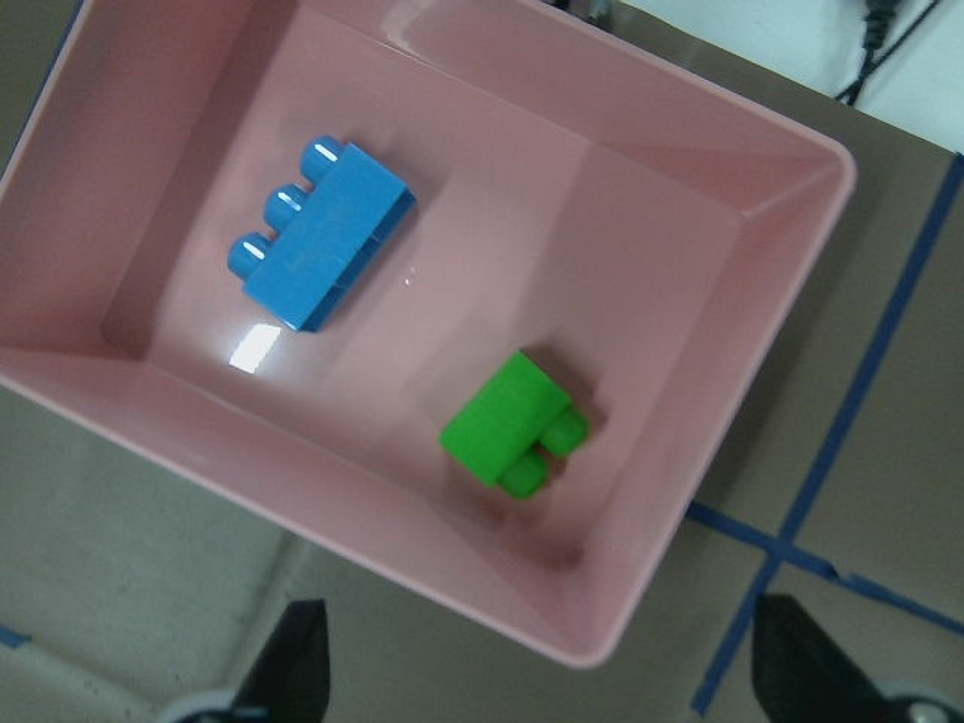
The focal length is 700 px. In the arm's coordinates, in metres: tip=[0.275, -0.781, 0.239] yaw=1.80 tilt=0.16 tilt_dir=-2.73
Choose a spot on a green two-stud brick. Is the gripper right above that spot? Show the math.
Green two-stud brick: at (520, 413)
Spot straight below the gripper: (522, 491)
Gap right in the picture ≈ -0.001 m
Gap up in the picture ≈ 0.041 m
Picture right, in the arm's axes = (cos(yaw), sin(yaw)) = (cos(1.80), sin(1.80)) = (-0.227, 0.974)
Picture up, in the arm's axes = (-sin(yaw), cos(yaw)) = (-0.974, -0.227)
Move = gap right × picture right + gap up × picture up = -0.001 × (-0.227, 0.974) + 0.041 × (-0.974, -0.227) = (-0.040, -0.010) m
Target = tip + move = (0.275, -0.781) + (-0.040, -0.010) = (0.235, -0.791) m
Distance to move = √((-0.040)² + (-0.010)²) = 0.041 m
Lined up (within 0.02 m)? 0.041 ≥ 0.02, so no
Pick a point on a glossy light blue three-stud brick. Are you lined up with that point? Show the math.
Glossy light blue three-stud brick: at (333, 226)
Spot straight below the gripper: (522, 491)
Gap right in the picture ≈ -0.093 m
Gap up in the picture ≈ 0.138 m
Picture right, in the arm's axes = (cos(yaw), sin(yaw)) = (cos(1.80), sin(1.80)) = (-0.227, 0.974)
Picture up, in the arm's axes = (-sin(yaw), cos(yaw)) = (-0.974, -0.227)
Move = gap right × picture right + gap up × picture up = -0.093 × (-0.227, 0.974) + 0.138 × (-0.974, -0.227) = (-0.113, -0.122) m
Target = tip + move = (0.275, -0.781) + (-0.113, -0.122) = (0.162, -0.903) m
Distance to move = √((-0.113)² + (-0.122)²) = 0.166 m
Lined up (within 0.02 m)? 0.166 ≥ 0.02, so no
